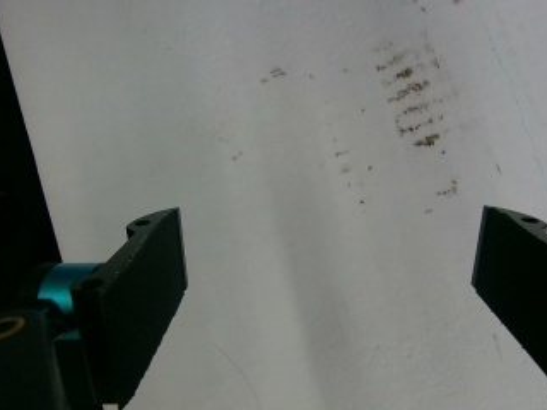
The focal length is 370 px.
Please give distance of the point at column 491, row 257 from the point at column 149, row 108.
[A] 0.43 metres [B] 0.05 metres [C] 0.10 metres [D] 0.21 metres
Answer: D
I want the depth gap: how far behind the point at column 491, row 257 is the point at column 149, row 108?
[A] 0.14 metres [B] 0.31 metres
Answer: A
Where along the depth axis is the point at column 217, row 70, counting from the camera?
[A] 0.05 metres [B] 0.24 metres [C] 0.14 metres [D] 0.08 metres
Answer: B
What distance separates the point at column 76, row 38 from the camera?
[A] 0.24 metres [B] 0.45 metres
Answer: A
